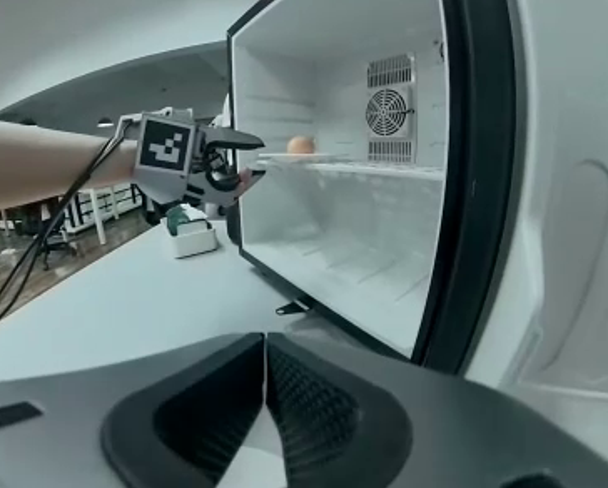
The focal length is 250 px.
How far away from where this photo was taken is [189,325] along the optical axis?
36.9 cm

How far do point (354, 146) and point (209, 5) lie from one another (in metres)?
2.749

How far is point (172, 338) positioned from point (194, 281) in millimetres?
173

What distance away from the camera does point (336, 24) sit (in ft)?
1.002

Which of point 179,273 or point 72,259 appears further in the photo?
point 72,259

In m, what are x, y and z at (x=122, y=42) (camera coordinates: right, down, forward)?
(-1.978, -2.225, 1.850)

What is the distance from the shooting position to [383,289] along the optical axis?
13.78 inches

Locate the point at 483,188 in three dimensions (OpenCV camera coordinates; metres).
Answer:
(0.104, -0.030, 0.130)

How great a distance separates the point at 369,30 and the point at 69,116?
19.057 ft

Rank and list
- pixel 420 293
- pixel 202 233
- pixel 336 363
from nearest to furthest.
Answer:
pixel 336 363
pixel 420 293
pixel 202 233

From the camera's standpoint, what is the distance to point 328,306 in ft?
1.120

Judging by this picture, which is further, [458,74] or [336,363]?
[458,74]

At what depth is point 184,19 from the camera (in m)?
1.821

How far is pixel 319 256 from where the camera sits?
459 mm

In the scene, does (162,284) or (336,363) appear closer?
(336,363)

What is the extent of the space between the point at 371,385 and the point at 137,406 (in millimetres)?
66

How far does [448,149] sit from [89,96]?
18.380 ft

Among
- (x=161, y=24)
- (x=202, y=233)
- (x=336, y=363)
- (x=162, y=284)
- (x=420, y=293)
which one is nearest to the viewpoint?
(x=336, y=363)

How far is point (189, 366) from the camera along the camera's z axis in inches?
3.01

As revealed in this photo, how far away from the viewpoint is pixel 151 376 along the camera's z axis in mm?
66

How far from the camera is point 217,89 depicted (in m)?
3.455

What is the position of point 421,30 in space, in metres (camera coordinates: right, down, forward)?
(0.194, -0.320, 0.299)
